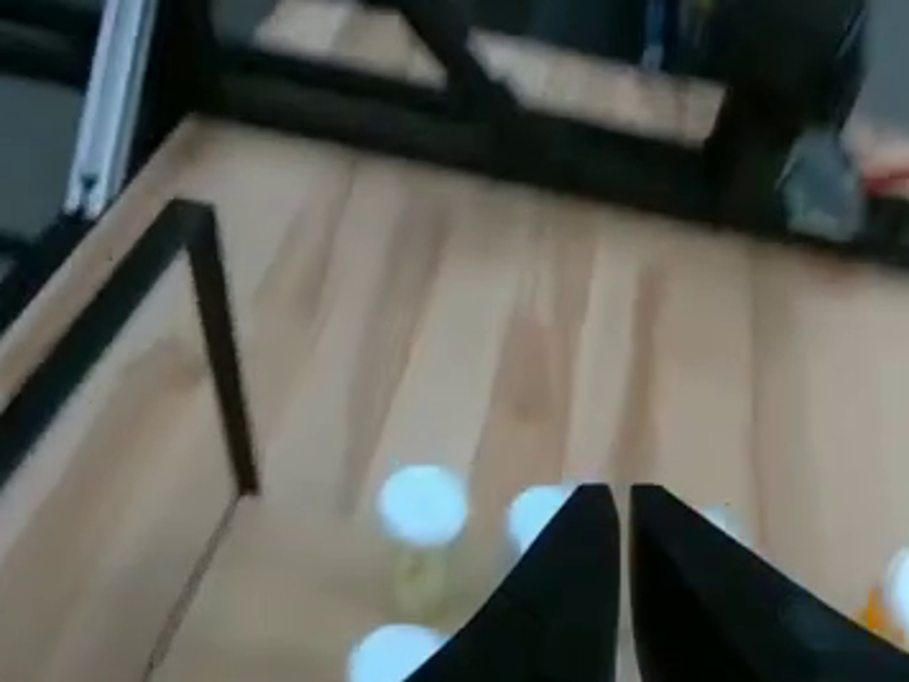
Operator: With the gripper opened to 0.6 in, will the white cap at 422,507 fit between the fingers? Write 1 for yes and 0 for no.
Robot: 0
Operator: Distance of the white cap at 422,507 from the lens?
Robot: Looks like 9.8 in.
